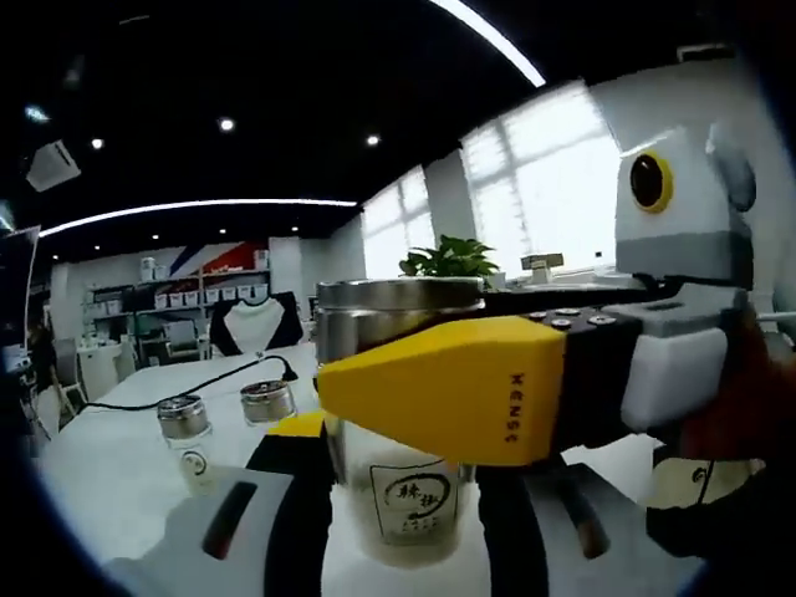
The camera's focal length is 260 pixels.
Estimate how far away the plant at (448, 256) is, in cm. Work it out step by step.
Actual span ~ 31.4 cm
Opposite edges: (407, 256), (488, 256)
Apparent span = 488 - 407 = 81 px
Depth = focal length * actual span / apparent span = 260 * 31.4 / 81 = 100.8 cm
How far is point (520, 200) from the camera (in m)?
2.30
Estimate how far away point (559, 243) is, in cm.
206.6
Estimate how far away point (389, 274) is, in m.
4.06
